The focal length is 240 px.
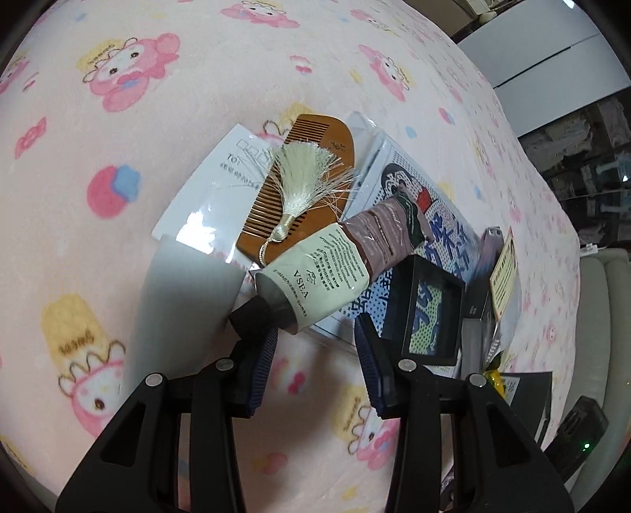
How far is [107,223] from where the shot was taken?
9.6 centimetres

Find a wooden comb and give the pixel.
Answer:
[323,138]

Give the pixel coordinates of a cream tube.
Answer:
[323, 276]

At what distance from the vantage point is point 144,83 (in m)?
0.113

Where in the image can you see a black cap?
(252, 320)

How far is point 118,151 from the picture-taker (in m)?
0.102

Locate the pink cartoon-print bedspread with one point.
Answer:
(118, 118)

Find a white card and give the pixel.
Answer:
(205, 197)
